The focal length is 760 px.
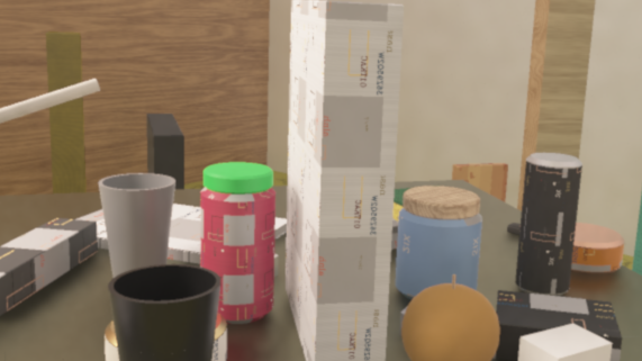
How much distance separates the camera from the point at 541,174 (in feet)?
2.271

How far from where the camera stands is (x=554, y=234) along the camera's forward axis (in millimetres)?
699

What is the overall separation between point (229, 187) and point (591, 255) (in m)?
0.396

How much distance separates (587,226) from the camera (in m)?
0.834

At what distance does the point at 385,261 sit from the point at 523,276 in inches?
9.83

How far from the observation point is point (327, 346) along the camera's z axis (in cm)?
53.7

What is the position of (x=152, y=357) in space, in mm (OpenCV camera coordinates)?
(-98, 104, 458)

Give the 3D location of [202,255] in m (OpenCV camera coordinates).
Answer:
(-0.098, 0.063, 0.646)

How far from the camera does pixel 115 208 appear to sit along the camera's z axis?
2.336ft

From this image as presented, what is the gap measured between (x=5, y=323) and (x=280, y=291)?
0.759 ft

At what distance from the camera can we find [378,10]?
48.7 centimetres

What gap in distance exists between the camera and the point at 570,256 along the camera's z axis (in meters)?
0.713

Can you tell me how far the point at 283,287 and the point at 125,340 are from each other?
0.927 ft

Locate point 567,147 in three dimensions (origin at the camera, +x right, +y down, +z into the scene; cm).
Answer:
(70.4, -9.3, 211.6)

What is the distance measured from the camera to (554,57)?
2.040 metres

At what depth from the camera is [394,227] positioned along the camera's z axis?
2.771 feet
